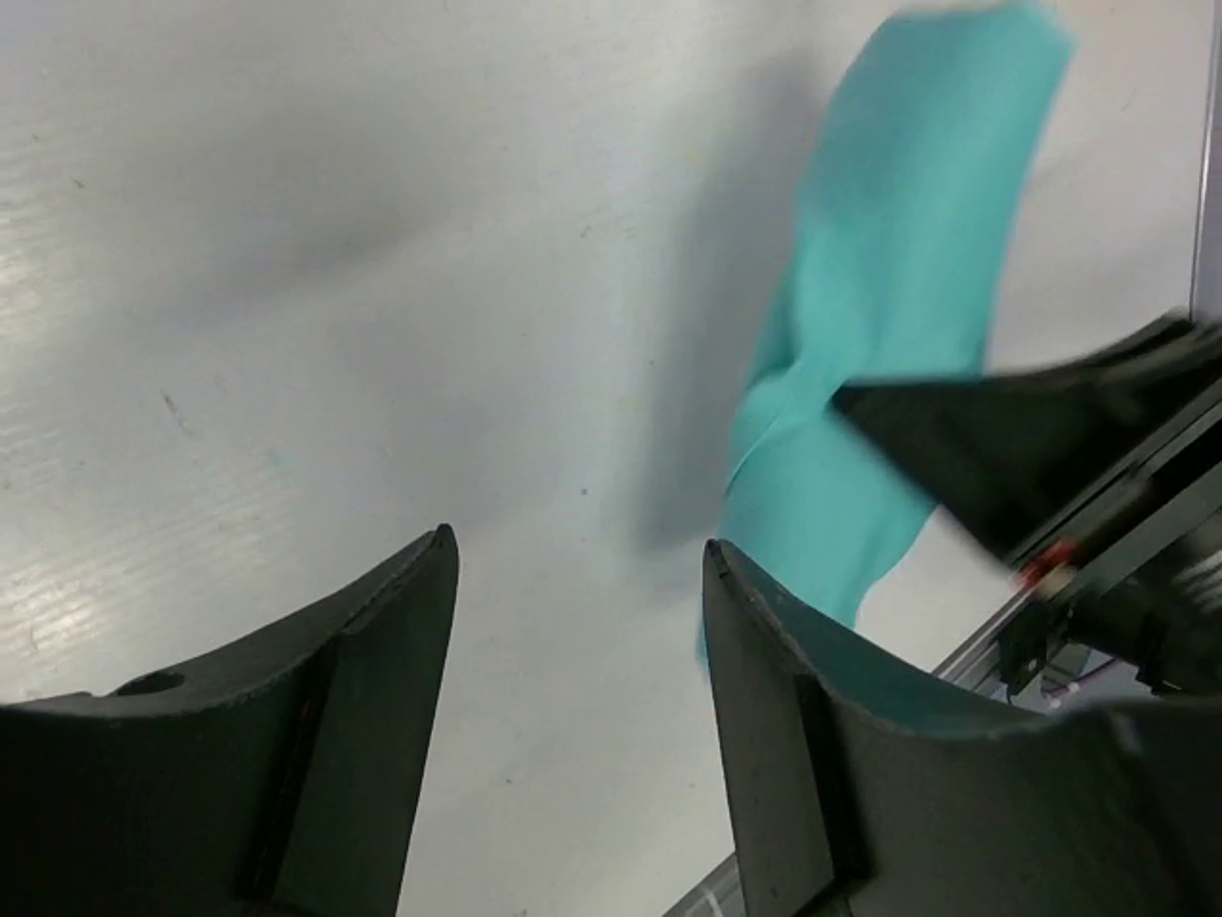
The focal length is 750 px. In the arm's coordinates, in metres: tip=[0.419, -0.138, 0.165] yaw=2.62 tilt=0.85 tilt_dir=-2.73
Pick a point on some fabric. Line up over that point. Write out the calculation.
Fabric: at (936, 115)
Where the gripper would land: (365, 429)
Offset right in the picture ≈ 0.155 m
Offset up in the picture ≈ 0.106 m
Picture right, in the arm's axes = (cos(yaw), sin(yaw)) = (cos(2.62), sin(2.62)) = (-0.867, 0.498)
Picture up, in the arm's axes = (-sin(yaw), cos(yaw)) = (-0.498, -0.867)
Move = offset right · picture right + offset up · picture up = 0.155 · (-0.867, 0.498) + 0.106 · (-0.498, -0.867) = (-0.187, -0.015) m
Target = tip + move = (0.419, -0.138) + (-0.187, -0.015) = (0.232, -0.153) m
Distance to move = √((-0.187)² + (-0.015)²) = 0.188 m
Lined up to begin with (within 0.02 m)? 0.188 ≥ 0.02, so no
